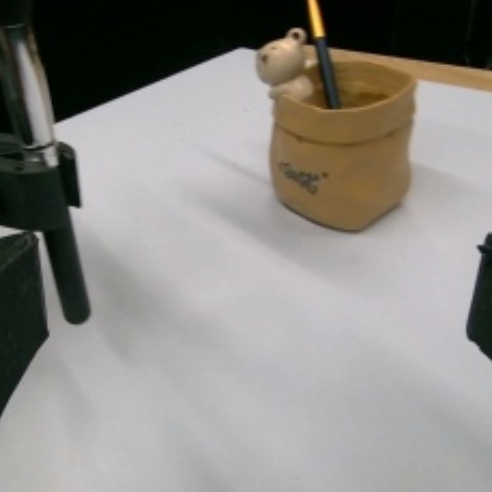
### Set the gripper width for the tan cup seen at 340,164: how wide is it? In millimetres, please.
It's about 76 mm across.

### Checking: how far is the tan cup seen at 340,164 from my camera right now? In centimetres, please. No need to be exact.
I'd estimate 25 cm.

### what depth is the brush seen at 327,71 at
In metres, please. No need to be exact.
0.27 m.

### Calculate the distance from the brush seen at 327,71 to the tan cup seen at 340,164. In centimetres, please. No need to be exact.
Best guess: 6 cm.

